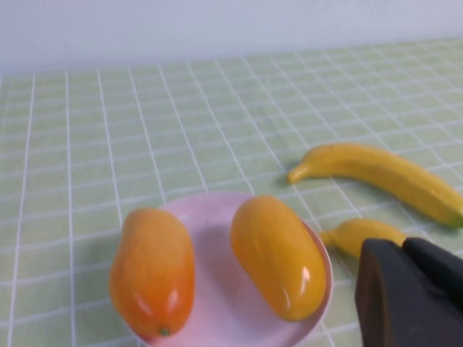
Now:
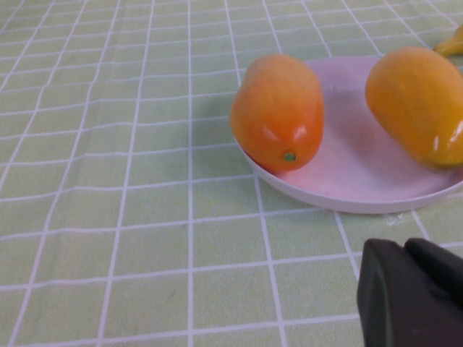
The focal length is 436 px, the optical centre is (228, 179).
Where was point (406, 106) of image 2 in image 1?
[261, 264]
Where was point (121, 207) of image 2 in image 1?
out of view
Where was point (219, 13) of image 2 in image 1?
[98, 130]
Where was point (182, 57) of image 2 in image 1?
[62, 188]
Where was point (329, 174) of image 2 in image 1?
[204, 325]
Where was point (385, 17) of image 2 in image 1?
[249, 134]
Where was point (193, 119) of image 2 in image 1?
[74, 270]
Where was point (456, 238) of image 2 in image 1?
out of view
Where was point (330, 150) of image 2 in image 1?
[204, 296]
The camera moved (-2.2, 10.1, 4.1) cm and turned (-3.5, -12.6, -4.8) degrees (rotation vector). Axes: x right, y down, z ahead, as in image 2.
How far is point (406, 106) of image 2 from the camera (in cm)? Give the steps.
Match in image 1: (261, 264)
Lens distortion: small
Corrected for the turn = (261, 264) rotated by (3.5, 12.6, 4.8) degrees = (353, 246)
Parallax in y = 246 − 106 = 140 px
Pixels from centre = 246 − 179 = 67 px
Depth = (focal length × move down − pixels from centre × move ahead) / parallax = (436 × 10.1 − 67 × 4.1) / 140 = (4403.6 − 274.7) / 140 = 4128.9 / 140 = 29.5 cm
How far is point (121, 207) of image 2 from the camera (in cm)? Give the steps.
Match in image 1: out of view, so can't triangulate
Depth ≈ 30.8 cm
